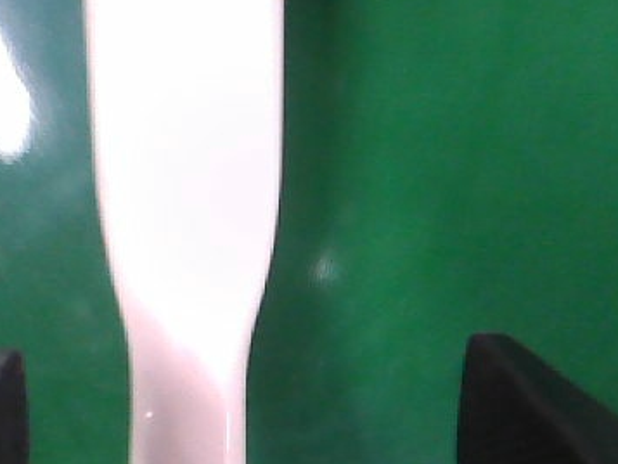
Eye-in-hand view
1. What's the z-distance of point (120,224) from the camera?
Point (120,224) sits about 17.9 cm away.
2. What's the camera depth reading for point (115,167)?
I'd say 17.7 cm.
3. Estimate how far from the lens point (279,355) is.
Estimated at 24.0 cm.
4. What's the camera depth reading for point (54,276)?
It's 23.3 cm away.
5. Please tell me the depth of point (35,397) as seen from the camera.
About 23.7 cm from the camera.
6. What's the range from the camera to point (378,35)?
I'd say 23.2 cm.
